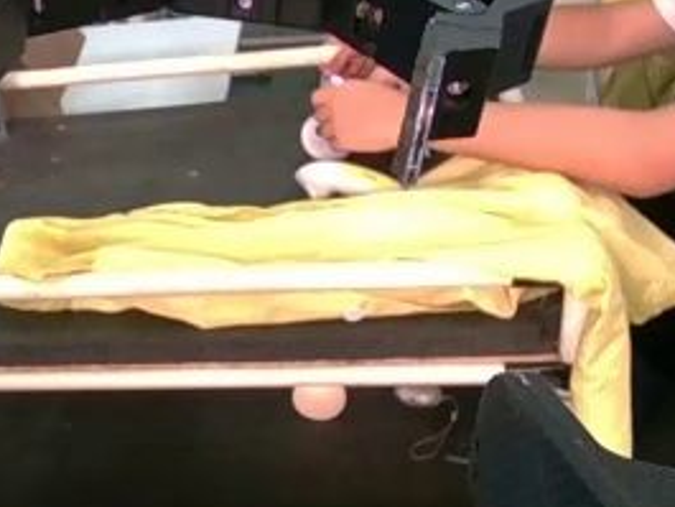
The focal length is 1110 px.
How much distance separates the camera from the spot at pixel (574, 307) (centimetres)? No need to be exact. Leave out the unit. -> 113
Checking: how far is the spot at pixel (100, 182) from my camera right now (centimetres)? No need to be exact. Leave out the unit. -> 153
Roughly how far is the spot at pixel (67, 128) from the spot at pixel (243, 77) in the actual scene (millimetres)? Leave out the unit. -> 336
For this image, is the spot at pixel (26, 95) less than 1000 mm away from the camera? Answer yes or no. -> no
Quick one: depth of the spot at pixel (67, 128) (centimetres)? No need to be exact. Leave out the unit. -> 174
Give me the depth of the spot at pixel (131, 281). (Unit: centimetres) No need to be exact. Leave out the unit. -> 114
